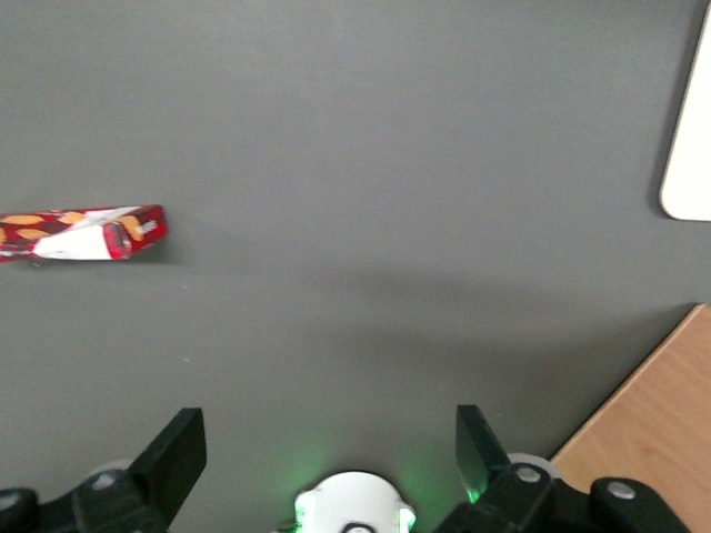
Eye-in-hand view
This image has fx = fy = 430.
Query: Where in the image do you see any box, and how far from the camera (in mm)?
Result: <83, 232>, 456 mm
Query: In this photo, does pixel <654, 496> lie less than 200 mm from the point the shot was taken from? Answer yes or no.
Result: yes
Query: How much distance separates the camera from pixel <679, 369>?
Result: approx. 540 mm
